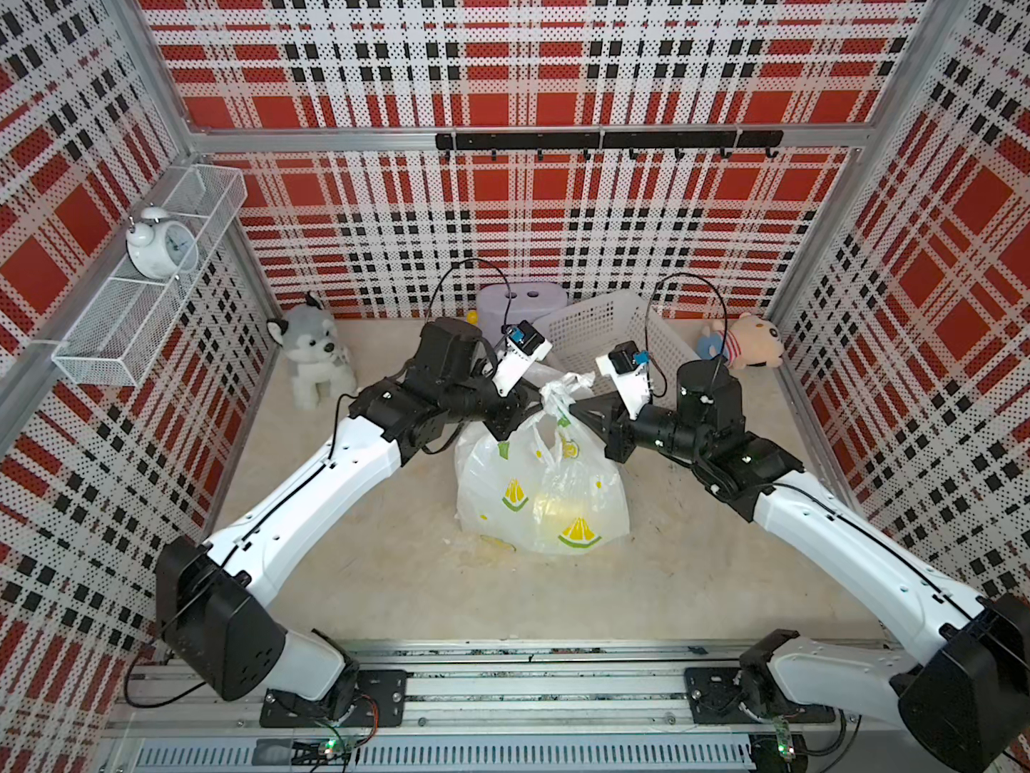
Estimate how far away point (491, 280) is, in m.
1.210
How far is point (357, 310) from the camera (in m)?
1.261
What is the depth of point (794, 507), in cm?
51.7
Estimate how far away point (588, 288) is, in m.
1.243
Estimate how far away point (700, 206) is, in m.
1.055
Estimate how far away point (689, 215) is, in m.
1.075
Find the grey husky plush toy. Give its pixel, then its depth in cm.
(322, 365), 101.4 cm
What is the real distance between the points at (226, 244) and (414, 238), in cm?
37.5
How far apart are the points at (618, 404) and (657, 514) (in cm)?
35.0
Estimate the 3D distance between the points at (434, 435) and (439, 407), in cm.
3.2
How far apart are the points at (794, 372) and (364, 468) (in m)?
1.067
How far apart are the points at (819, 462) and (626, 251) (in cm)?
58.0
